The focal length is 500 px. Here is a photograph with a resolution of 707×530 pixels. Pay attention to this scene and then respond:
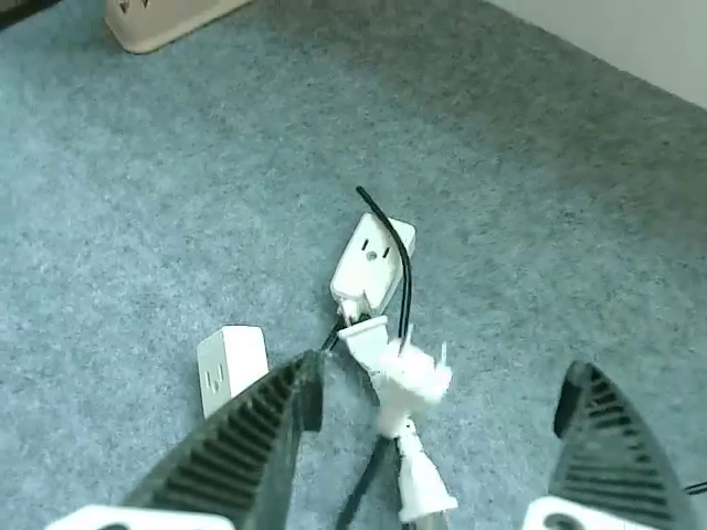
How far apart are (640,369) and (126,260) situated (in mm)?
273

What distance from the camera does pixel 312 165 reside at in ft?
1.001

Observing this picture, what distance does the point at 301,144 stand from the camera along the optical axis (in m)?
0.313

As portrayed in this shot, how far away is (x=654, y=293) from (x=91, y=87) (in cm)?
37.8

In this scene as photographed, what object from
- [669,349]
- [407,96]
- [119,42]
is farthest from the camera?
[119,42]

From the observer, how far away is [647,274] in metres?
0.252

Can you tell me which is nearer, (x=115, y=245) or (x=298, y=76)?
(x=115, y=245)

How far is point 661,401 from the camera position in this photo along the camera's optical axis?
0.225m

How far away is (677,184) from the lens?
0.275 meters

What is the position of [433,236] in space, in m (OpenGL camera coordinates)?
(0.038, 0.016, -0.275)

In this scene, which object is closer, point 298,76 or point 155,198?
point 155,198

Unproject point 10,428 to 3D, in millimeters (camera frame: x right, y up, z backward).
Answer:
(-176, -81, -247)

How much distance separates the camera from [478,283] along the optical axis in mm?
260

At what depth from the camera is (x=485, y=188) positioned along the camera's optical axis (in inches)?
11.26

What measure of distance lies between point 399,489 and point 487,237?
13.5 cm

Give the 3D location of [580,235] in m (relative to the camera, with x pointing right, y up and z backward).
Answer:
(0.114, 0.016, -0.265)

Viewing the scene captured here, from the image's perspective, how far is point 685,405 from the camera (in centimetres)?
22.3

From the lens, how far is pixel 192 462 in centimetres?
8.0

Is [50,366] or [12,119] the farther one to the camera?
[12,119]

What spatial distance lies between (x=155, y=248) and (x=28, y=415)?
10.4 cm

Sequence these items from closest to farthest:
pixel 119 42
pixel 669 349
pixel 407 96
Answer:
pixel 669 349 < pixel 407 96 < pixel 119 42

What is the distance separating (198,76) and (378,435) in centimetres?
27.0

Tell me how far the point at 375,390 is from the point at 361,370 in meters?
0.014
